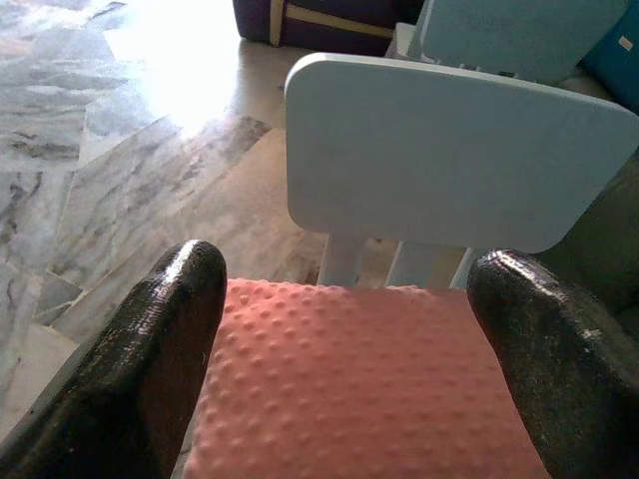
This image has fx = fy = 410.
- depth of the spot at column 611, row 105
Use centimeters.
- 40.6 centimeters
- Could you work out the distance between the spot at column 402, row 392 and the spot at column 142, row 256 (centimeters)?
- 78.8 centimeters
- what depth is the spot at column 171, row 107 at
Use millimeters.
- 1331 millimeters
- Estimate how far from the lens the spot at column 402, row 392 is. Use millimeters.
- 367 millimeters
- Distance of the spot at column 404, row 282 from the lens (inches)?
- 21.3 inches
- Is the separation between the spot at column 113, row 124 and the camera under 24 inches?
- No
